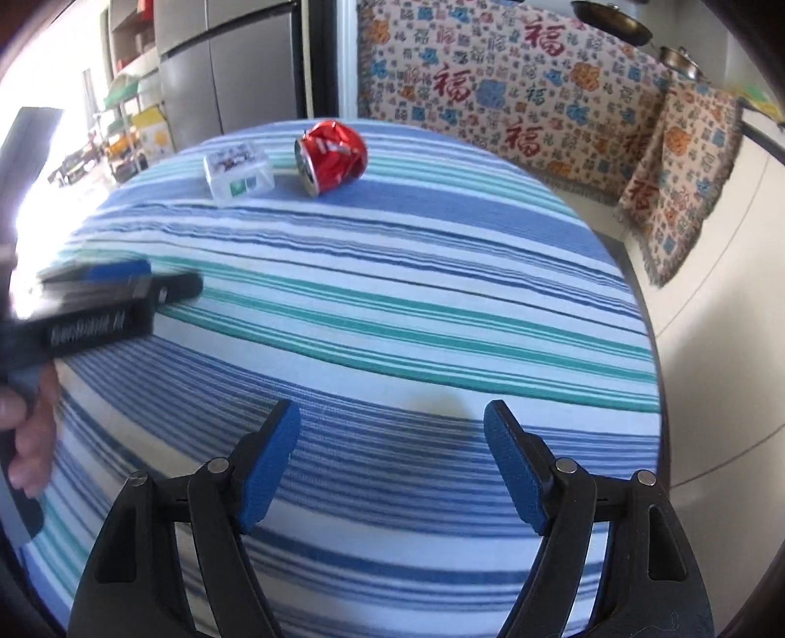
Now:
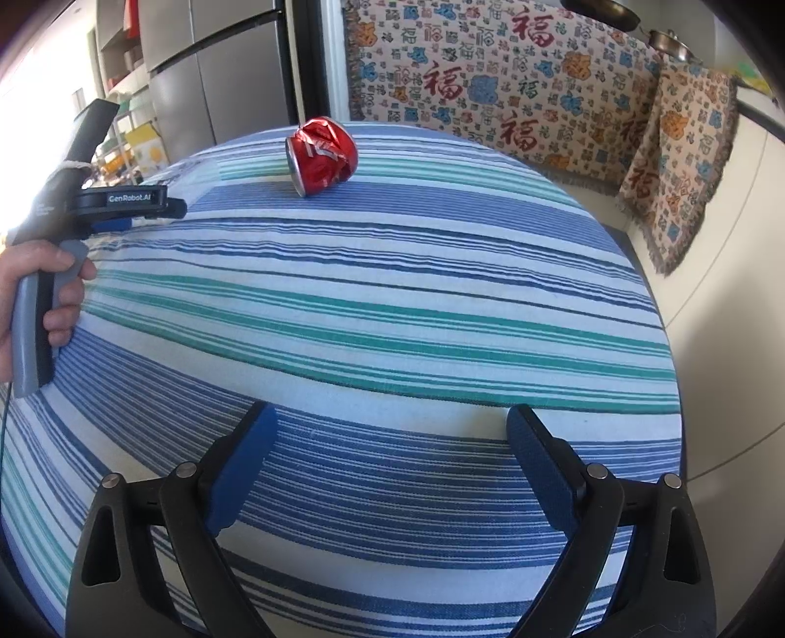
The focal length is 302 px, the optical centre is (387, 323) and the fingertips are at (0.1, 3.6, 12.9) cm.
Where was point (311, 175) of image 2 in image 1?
[324, 173]
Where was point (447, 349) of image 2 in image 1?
[447, 339]
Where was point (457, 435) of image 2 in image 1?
[454, 416]
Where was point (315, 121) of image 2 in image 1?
[326, 122]
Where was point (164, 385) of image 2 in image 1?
[179, 363]
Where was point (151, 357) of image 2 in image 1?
[167, 337]
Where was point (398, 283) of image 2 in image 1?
[403, 278]
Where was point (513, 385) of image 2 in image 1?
[505, 375]
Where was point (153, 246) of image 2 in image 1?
[166, 230]
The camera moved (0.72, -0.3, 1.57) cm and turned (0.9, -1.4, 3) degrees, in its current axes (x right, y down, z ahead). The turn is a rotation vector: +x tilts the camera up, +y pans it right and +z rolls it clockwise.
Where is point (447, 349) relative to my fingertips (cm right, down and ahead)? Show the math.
Same point in image 1: (447, 339)
Lens distortion: small
Corrected for the turn = (447, 339) rotated by (-0.9, 1.4, -3) degrees = (456, 340)
Parallax in x = 456 − 447 = 9 px, too small to triangulate
Depth ≈ 14.3 cm
Right of the camera = (x − centre x) × depth ÷ focal length = (447 − 387) × 14.3 ÷ 302 = 2.8 cm
Down from the camera = (y − centre y) × depth ÷ focal length = (349 − 323) × 14.3 ÷ 302 = 1.2 cm
From the fingertips = (right, down, depth) − fingertips = (2.8, 1.2, 14.3) − (0.1, 3.6, 12.9) = (2.7, -2.4, 1.4) cm
Would closing now pinch that exact spot? no
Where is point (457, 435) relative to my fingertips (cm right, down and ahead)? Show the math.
Same point in image 1: (454, 416)
Lens distortion: too large to triangulate
Depth ≈ 11.7 cm
Right of the camera ≈ 2.9 cm
Down from the camera ≈ 4.6 cm
From the fingertips = (right, down, depth) − fingertips = (2.9, 4.6, 11.7) − (0.1, 3.6, 12.9) = (2.8, 1.0, -1.2) cm
Would closing now pinch that exact spot? maybe
